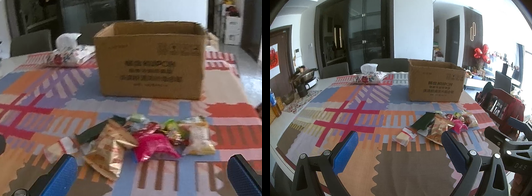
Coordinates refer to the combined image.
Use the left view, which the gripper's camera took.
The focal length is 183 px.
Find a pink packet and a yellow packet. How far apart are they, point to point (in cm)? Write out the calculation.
Pink packet: pixel (154, 147), depth ≈ 25.0 cm
Yellow packet: pixel (198, 138), depth ≈ 26.4 cm
Difference across the image ≈ 6.7 cm
Depth difference = 26.4 - 25.0 = 1.4 cm
Total distance = √(difference across the image² + depth difference²) = √(6.7² + 1.4²) = 6.8 cm
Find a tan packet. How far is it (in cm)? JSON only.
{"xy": [108, 151], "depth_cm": 24.3}
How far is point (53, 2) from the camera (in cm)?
290.9
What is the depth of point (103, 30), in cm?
38.8
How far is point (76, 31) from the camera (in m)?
1.656
